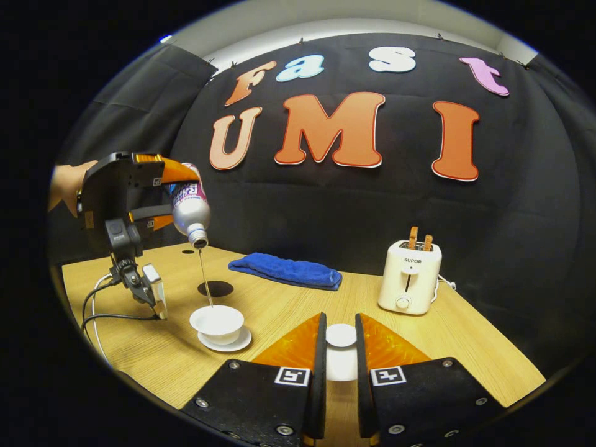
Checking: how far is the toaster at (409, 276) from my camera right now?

Around 12.9 inches.

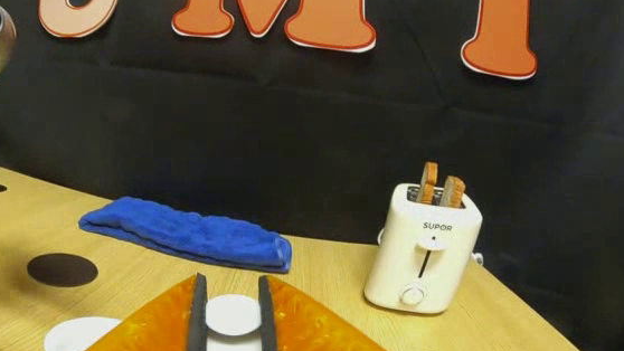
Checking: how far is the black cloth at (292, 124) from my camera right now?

Around 23.5 inches.

